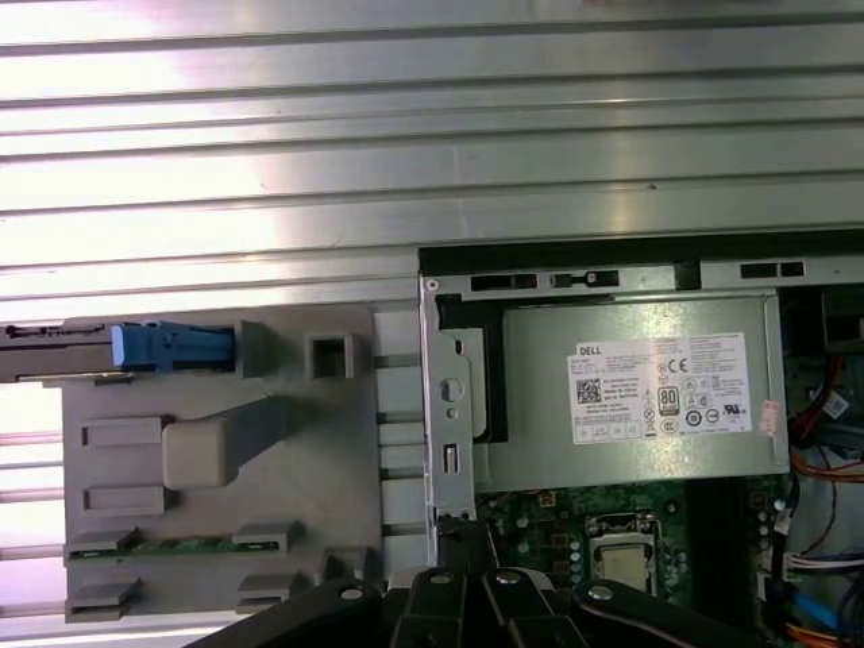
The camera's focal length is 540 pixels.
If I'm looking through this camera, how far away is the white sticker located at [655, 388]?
about 8.9 inches
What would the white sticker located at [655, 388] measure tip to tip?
about 3.0 inches
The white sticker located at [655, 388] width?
about 1.6 inches
